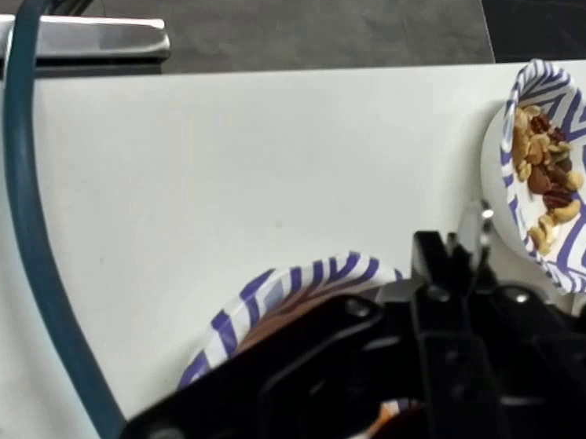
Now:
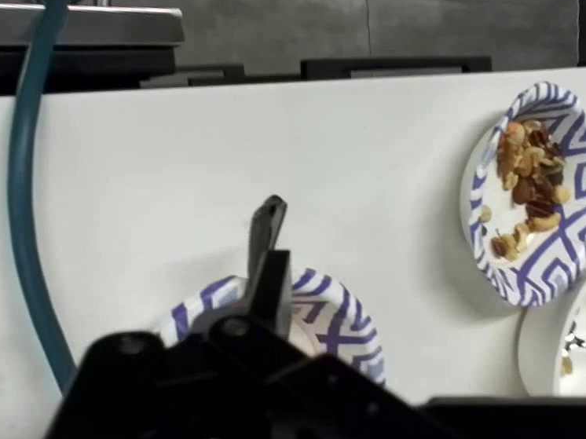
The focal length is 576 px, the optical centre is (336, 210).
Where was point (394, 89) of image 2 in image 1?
[398, 78]
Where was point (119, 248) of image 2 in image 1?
[141, 259]
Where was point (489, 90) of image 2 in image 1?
[484, 81]
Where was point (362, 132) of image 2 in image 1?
[376, 122]
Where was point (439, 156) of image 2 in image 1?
[453, 148]
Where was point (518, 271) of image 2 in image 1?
[555, 262]
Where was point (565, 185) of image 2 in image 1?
[576, 170]
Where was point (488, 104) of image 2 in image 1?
[485, 95]
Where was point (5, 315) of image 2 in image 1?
[13, 350]
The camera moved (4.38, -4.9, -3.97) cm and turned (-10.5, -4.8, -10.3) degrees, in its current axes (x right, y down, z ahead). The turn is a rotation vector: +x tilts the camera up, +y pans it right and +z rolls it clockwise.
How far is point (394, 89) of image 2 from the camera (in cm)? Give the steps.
In image 1: (398, 78)
Lens distortion: small
With the camera's turn undone = (398, 78) rotated by (10.5, 4.8, 10.3) degrees = (487, -23)
Parallax in y = -23 - 89 = -112 px
Pixels from centre = -23 - 210 = -233 px
Depth = (focal length * move down - pixels from centre * move ahead) / parallax = (576 * (-4.9) - (-233) * (-3.97)) / (-112) = (-2822.4 - 925.01) / (-112) = -3747.41 / (-112) = 33.5 cm
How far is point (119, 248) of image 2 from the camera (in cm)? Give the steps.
In image 1: (141, 259)
Lens distortion: small
With the camera's turn undone = (141, 259) rotated by (10.5, 4.8, 10.3) degrees = (196, 123)
Parallax in y = 123 - 248 = -125 px
Pixels from centre = 123 - 210 = -87 px
Depth = (focal length * move down - pixels from centre * move ahead) / parallax = (576 * (-4.9) - (-87) * (-3.97)) / (-125) = (-2822.4 - 345.39) / (-125) = -3167.79 / (-125) = 25.3 cm
